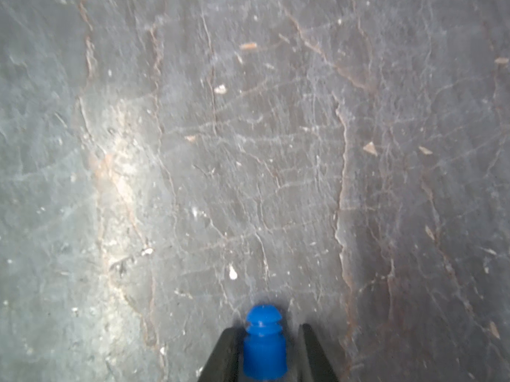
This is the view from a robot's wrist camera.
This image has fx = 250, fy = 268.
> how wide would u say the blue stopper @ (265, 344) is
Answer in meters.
0.016 m
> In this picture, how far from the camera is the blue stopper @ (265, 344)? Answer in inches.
3.6 in
